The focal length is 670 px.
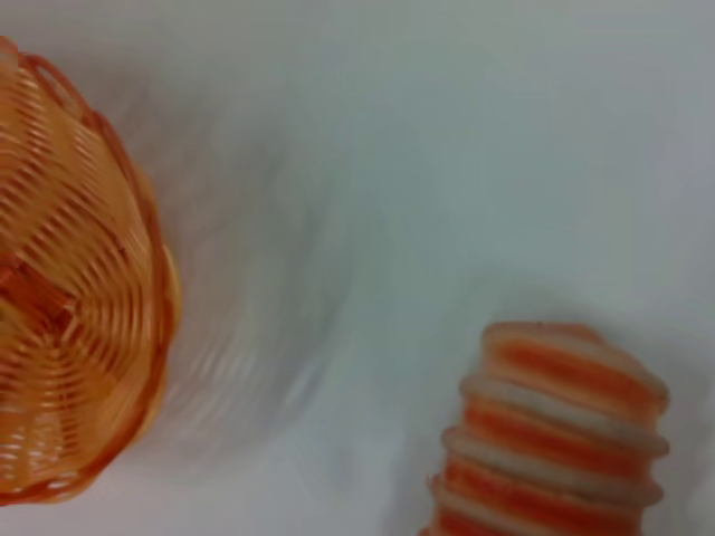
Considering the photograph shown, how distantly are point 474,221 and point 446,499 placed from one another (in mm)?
91

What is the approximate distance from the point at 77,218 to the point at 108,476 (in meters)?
0.089

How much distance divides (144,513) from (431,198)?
14.4 cm

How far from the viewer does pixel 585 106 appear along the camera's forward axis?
0.230 m

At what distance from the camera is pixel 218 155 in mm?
247

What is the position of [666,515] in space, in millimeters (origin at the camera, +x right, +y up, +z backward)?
(91, -74, -206)

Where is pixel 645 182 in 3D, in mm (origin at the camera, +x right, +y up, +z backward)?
(92, 29, -224)

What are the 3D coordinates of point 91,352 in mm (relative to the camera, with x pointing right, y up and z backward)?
(-91, -28, -227)

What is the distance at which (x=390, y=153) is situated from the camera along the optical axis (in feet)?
0.779

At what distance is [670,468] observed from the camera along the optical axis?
208mm

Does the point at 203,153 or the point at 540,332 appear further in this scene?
the point at 203,153

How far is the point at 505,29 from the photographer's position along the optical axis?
0.239 meters

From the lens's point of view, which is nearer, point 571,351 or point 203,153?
point 571,351

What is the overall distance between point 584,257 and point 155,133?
6.26 inches

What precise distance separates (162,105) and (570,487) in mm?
190

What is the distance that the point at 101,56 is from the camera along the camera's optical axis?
0.260m

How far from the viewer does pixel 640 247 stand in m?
0.220

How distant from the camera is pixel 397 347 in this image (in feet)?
0.742

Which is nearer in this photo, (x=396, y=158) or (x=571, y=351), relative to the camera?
(x=571, y=351)

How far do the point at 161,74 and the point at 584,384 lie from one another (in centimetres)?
18.5

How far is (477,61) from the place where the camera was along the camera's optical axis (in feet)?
0.783
